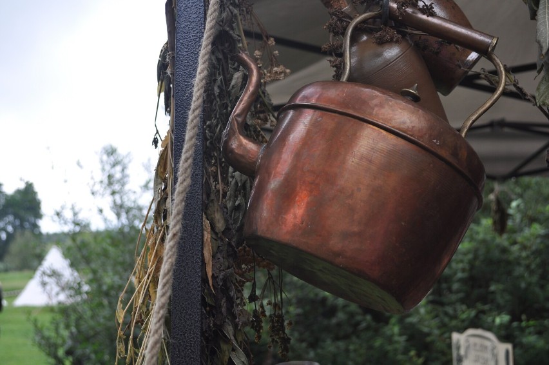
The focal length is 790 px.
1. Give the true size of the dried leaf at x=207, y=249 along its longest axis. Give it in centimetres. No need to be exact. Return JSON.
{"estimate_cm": 8}
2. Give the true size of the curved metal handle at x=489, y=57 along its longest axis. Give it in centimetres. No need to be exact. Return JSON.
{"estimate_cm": 17}
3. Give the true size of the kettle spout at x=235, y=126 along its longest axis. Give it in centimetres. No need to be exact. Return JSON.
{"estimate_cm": 12}
